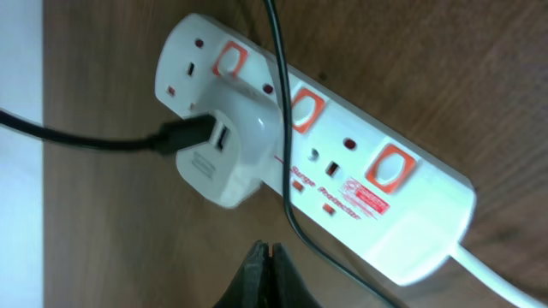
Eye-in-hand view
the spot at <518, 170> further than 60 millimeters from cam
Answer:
yep
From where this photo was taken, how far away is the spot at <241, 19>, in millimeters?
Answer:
179 millimeters
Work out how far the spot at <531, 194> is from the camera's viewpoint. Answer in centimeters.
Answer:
13.4 centimeters
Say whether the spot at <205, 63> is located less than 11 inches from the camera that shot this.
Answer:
yep
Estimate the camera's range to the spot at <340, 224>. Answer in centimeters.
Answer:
15.8 centimeters
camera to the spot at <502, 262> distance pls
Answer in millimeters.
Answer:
147 millimeters
